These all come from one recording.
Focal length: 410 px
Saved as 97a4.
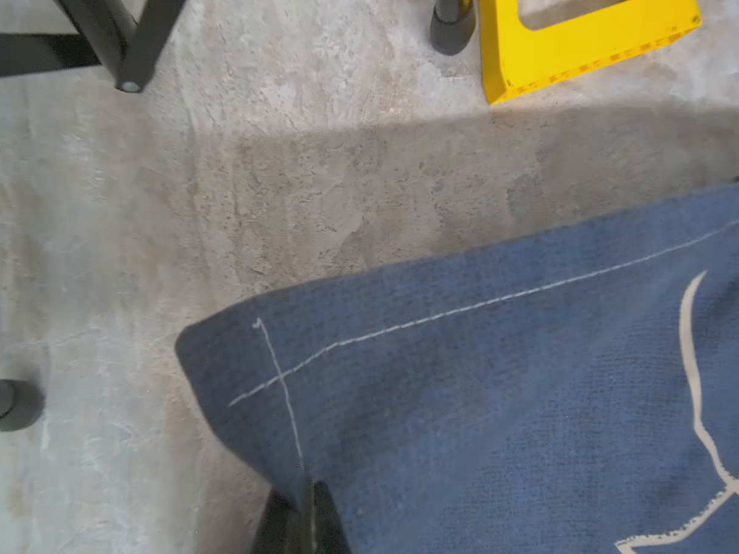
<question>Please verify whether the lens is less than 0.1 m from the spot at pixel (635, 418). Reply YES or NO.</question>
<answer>NO.</answer>
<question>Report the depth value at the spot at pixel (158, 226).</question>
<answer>Somewhere near 0.163 m.</answer>
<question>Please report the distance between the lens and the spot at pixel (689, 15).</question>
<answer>Looks like 0.198 m.</answer>
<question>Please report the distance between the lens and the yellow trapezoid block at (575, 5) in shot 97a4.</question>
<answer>Looks like 0.205 m.</answer>
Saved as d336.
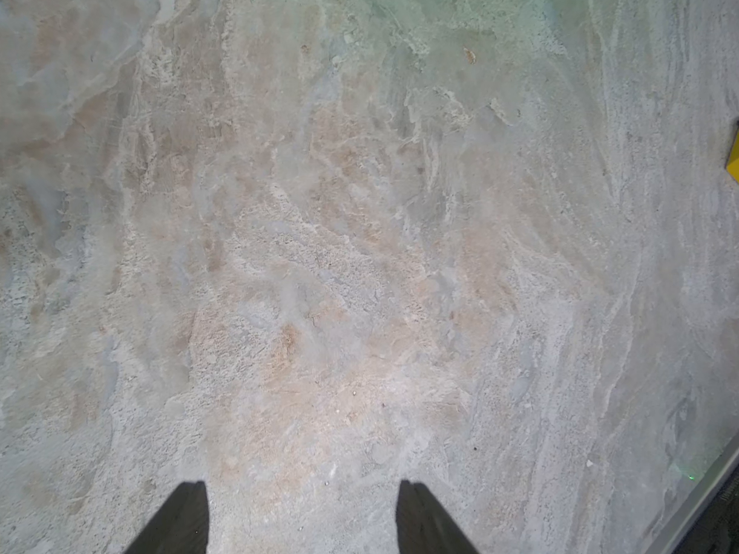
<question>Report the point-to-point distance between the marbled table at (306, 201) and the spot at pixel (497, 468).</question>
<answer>roughly 0.219 m</answer>
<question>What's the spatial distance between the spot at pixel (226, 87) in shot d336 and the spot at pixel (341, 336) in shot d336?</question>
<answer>~0.147 m</answer>
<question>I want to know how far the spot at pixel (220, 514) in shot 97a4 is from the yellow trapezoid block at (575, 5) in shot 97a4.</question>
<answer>About 0.271 m apart.</answer>
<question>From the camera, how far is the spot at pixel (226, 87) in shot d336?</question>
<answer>0.207 m or so.</answer>
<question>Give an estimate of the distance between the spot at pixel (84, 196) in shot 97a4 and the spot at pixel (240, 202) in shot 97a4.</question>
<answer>I'd say 0.066 m.</answer>
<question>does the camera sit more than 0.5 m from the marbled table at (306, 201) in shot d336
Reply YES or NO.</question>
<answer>NO.</answer>
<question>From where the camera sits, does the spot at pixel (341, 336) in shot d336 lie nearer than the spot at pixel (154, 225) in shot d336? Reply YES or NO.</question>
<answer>NO.</answer>
